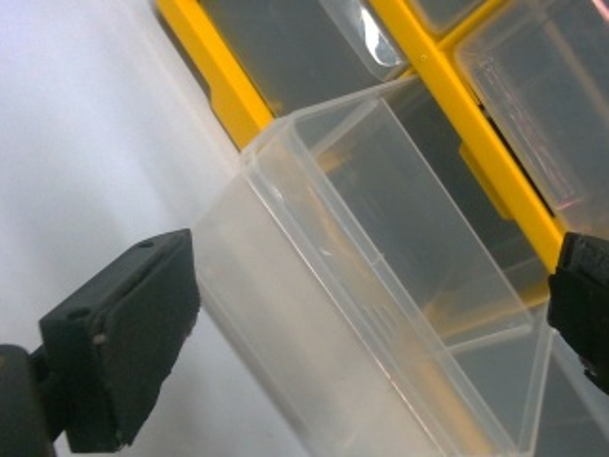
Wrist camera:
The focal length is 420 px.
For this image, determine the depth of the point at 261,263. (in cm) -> Approximately 21.8 cm.
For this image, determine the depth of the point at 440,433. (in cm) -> Approximately 11.4 cm.
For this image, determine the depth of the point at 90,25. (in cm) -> Approximately 21.7 cm.
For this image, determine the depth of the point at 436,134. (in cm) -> Approximately 18.7 cm.
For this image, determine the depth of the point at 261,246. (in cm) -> Approximately 22.3 cm.
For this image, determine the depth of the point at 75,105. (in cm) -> Approximately 19.2 cm.
